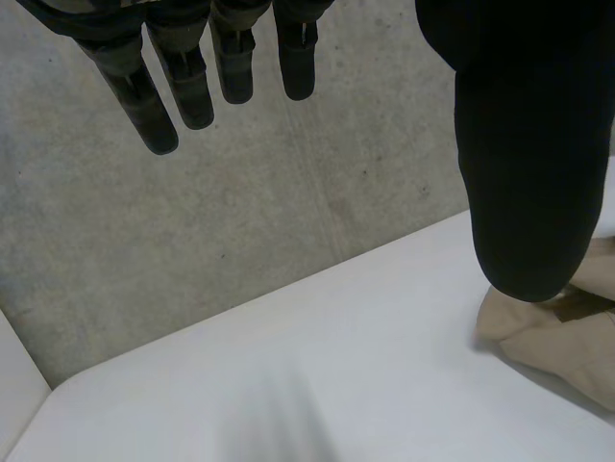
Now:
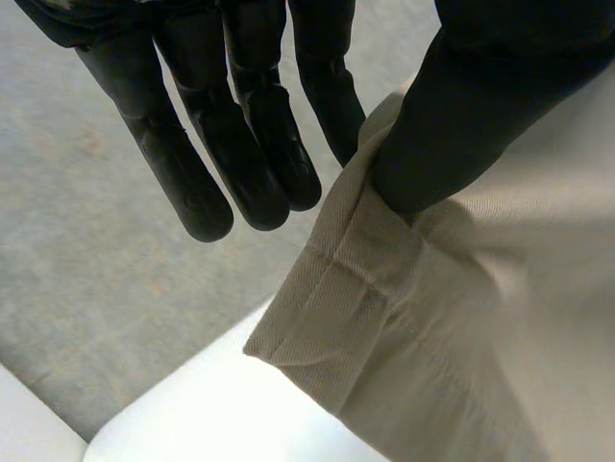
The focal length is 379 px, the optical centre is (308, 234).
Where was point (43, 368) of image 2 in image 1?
[28, 303]
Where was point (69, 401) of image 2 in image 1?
[44, 343]
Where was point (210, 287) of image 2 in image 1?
[211, 266]
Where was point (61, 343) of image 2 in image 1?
[50, 283]
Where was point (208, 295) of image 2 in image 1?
[206, 273]
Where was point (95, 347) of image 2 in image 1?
[83, 297]
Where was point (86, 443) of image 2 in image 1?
[51, 389]
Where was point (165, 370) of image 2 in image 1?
[146, 337]
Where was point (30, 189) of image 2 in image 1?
[59, 124]
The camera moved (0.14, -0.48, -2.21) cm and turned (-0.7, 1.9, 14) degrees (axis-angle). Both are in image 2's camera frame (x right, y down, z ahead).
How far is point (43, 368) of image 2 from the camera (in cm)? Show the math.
In image 1: (28, 303)
Lens distortion: small
Without the rotation = (28, 303) rotated by (0.7, -1.9, -14) degrees = (34, 368)
Shift in x = 34 − 43 = -9 px, too small to triangulate
Depth ≈ 63.0 cm
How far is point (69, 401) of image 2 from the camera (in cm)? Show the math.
In image 1: (44, 343)
Lens distortion: small
Without the rotation = (44, 343) rotated by (0.7, -1.9, -14) degrees = (61, 404)
Shift in x = 61 − 69 = -8 px, too small to triangulate
Depth ≈ 65.0 cm
